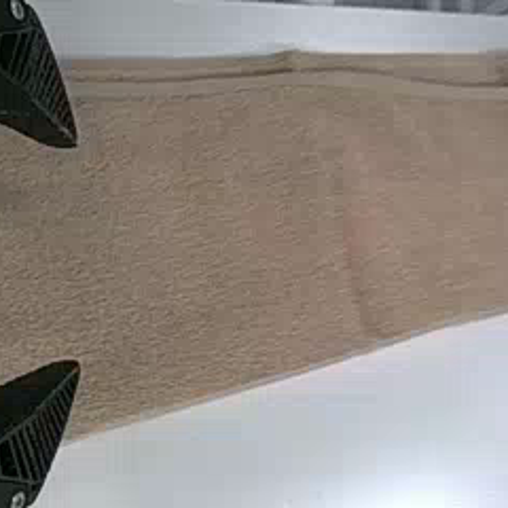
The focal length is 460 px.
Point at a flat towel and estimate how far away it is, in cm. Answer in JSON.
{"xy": [246, 231], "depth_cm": 24.0}
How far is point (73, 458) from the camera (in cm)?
19.8
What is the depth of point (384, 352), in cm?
26.6
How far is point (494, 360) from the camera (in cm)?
29.8
